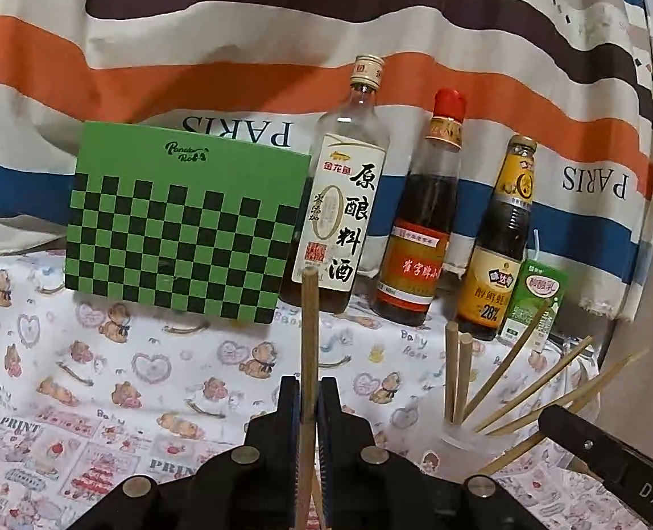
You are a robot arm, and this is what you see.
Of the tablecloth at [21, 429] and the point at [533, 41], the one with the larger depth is the point at [533, 41].
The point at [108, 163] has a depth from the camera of 0.206 meters.
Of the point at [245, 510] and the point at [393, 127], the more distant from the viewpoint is the point at [393, 127].
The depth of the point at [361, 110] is 0.306 meters.
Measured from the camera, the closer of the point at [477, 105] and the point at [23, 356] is the point at [23, 356].
